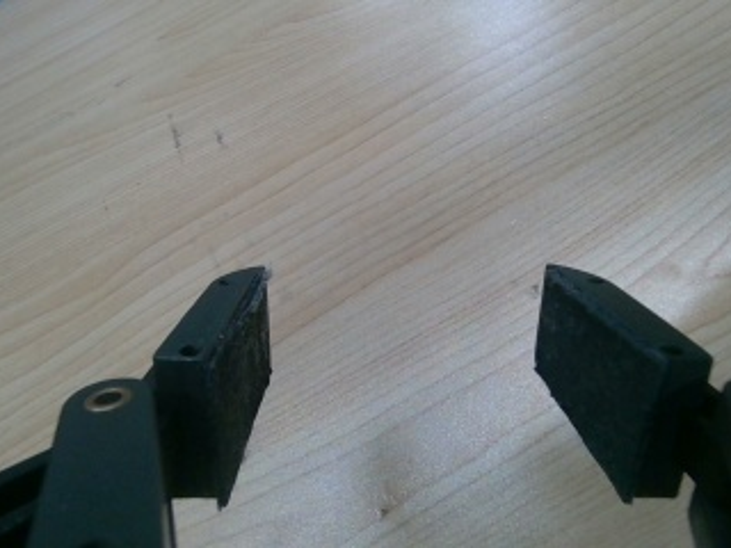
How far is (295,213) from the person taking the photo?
0.203 meters

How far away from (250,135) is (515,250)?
0.449 feet

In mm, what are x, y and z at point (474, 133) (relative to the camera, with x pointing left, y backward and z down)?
(-44, -202, -57)

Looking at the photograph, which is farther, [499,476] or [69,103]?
[69,103]

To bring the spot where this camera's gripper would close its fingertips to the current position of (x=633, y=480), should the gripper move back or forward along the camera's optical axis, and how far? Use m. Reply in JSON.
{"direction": "back", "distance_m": 0.039}

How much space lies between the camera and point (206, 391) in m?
0.070

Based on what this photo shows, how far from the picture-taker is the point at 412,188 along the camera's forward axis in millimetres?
194

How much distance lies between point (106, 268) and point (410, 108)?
0.150 metres

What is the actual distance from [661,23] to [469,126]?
9.1 cm

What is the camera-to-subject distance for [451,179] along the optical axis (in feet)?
0.632

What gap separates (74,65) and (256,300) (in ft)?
1.019

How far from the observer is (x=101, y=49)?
0.315 meters

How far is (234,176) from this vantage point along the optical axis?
223 millimetres

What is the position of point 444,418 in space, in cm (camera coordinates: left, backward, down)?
(-2.3, -14.8, 4.3)

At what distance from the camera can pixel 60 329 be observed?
0.202 metres

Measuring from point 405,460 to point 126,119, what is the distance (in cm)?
23.3

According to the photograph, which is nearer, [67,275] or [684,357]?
[684,357]

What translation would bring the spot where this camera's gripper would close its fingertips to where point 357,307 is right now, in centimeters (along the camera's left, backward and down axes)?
(0.9, -6.0, 0.4)

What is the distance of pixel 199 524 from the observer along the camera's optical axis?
0.148 m

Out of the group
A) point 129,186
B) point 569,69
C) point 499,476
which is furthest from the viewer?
point 129,186

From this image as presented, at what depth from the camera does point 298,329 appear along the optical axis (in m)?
0.175

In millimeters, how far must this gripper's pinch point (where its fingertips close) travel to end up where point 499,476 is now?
61

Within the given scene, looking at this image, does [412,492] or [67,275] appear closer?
[412,492]

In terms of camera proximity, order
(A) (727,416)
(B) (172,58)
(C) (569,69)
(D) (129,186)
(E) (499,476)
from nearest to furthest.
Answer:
1. (A) (727,416)
2. (E) (499,476)
3. (C) (569,69)
4. (D) (129,186)
5. (B) (172,58)

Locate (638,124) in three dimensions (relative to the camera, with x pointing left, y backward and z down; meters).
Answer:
(-0.101, -0.185, -0.055)

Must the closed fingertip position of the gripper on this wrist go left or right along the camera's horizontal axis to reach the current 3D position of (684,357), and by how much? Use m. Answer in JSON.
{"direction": "right", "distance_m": 0.037}

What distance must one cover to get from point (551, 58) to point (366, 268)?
0.124m
